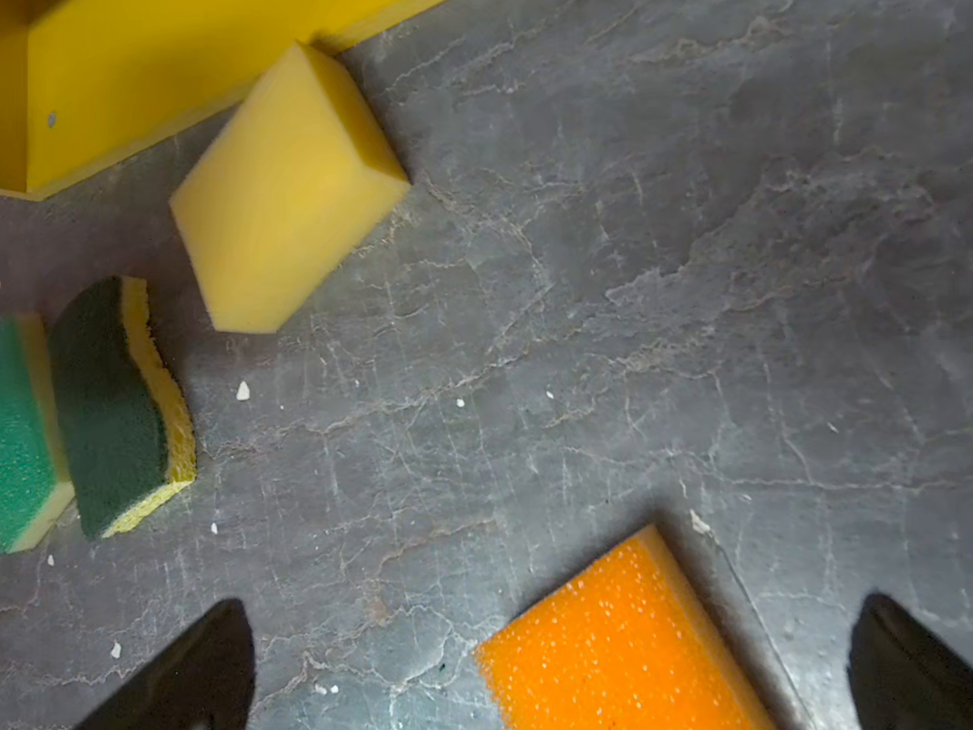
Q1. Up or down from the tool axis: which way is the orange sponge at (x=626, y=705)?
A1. You'd move down.

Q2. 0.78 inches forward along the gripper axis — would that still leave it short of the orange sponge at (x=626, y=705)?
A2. yes

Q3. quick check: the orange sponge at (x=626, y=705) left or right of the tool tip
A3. The orange sponge at (x=626, y=705)? right.

